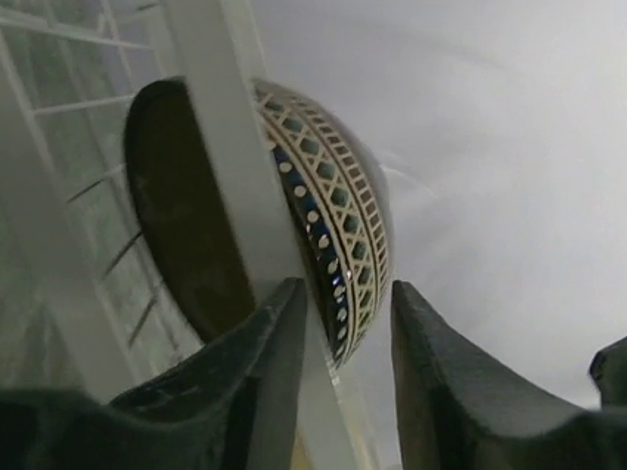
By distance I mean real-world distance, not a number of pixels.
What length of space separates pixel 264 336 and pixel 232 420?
3.6 cm

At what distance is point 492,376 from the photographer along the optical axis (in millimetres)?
85

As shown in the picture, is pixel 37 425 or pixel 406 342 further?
pixel 406 342

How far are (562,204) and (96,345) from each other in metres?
0.529

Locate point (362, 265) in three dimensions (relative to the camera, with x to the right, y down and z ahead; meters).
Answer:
(0.014, 0.009, 0.161)

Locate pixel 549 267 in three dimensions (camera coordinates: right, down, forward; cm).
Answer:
(25.7, 3.5, 61.3)

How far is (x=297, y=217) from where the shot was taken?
14.8 centimetres

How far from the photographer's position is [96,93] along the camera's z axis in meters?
0.375

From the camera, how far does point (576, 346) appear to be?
68.4 centimetres

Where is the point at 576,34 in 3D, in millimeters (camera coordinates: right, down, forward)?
(232, -177, 489)

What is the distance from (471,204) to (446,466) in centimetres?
51.2

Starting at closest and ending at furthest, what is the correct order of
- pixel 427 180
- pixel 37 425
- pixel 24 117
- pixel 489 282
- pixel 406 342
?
pixel 37 425 → pixel 406 342 → pixel 24 117 → pixel 427 180 → pixel 489 282

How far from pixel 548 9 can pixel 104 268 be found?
1.344 feet

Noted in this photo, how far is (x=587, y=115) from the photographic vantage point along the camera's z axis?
1.742 ft

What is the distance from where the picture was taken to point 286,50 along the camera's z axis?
46.5 cm

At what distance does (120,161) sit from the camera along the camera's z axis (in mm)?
384

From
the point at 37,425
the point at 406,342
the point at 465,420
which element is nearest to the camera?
the point at 37,425

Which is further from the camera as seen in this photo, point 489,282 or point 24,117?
point 489,282

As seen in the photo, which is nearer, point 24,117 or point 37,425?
point 37,425

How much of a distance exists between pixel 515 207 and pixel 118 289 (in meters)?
0.395

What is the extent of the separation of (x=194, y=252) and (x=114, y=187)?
0.195 metres

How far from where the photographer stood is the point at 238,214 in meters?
0.144

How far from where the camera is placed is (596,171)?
0.565 metres
